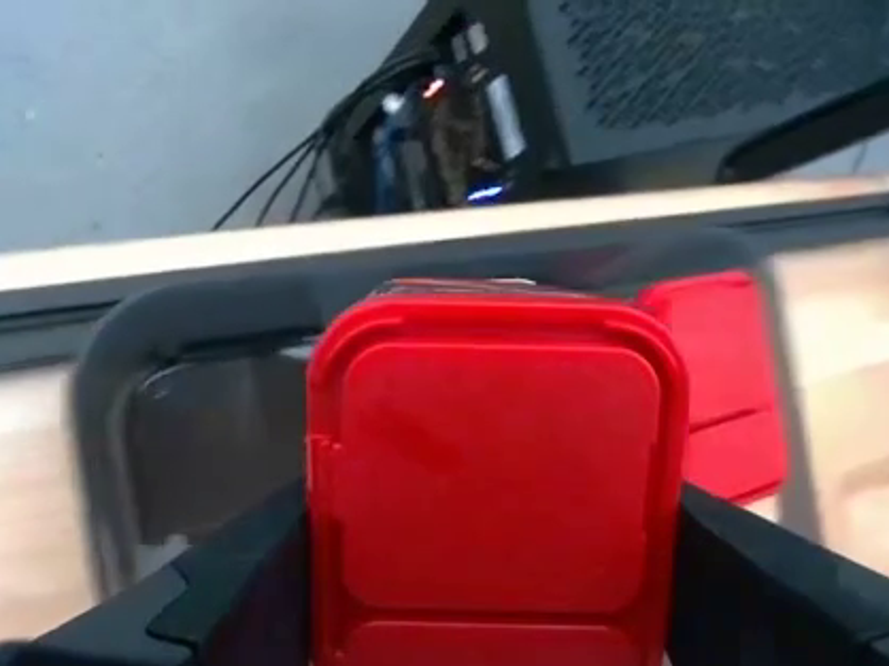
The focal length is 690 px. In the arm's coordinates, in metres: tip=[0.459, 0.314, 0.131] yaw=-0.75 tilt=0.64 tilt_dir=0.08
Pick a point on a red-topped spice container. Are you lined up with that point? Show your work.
Red-topped spice container: at (490, 533)
Spot straight below the gripper: (469, 509)
Offset right in the image ≈ -0.011 m (measured parallel to the ground, though from here the point appears right of the landing spot)
Offset up in the image ≈ -0.001 m
Image right, in the arm's axes = (cos(yaw), sin(yaw)) = (cos(-0.75), sin(-0.75)) = (0.732, -0.682)
Image up, in the arm's axes = (-sin(yaw), cos(yaw)) = (0.682, 0.732)
Move = offset right × image right + offset up × image up = -0.011 × (0.732, -0.682) + (-0.001) × (0.682, 0.732) = (-0.009, 0.007) m
New position = tip + move = (0.459, 0.314) + (-0.009, 0.007) = (0.450, 0.321) m
Distance to move = √((-0.009)² + 0.007²) = 0.011 m
Lined up (within 0.02 m)? 0.011 < 0.02, so yes
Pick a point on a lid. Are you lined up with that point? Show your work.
Lid: at (324, 558)
Spot straight below the gripper: (469, 509)
Offset right in the image ≈ -0.029 m
Offset up in the image ≈ -0.004 m
Image right, in the arm's axes = (cos(yaw), sin(yaw)) = (cos(-0.75), sin(-0.75)) = (0.732, -0.682)
Image up, in the arm's axes = (-sin(yaw), cos(yaw)) = (0.682, 0.732)
Move = offset right × image right + offset up × image up = -0.029 × (0.732, -0.682) + (-0.004) × (0.682, 0.732) = (-0.024, 0.017) m
New position = tip + move = (0.459, 0.314) + (-0.024, 0.017) = (0.435, 0.331) m
Distance to move = √((-0.024)² + 0.017²) = 0.029 m
Lined up (within 0.02 m)? 0.029 ≥ 0.02, so no
